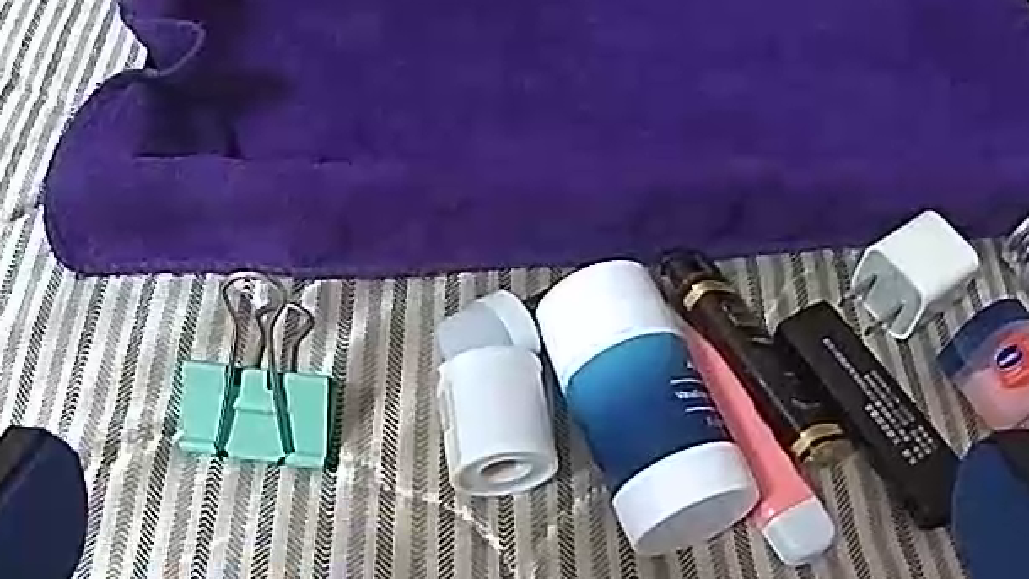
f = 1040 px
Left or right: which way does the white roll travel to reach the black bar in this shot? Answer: right
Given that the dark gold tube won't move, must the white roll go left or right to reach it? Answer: right
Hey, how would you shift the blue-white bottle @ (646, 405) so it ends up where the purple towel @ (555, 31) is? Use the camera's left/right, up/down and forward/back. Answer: left: 1.9 centimetres, then up: 10.8 centimetres, then forward: 13.9 centimetres
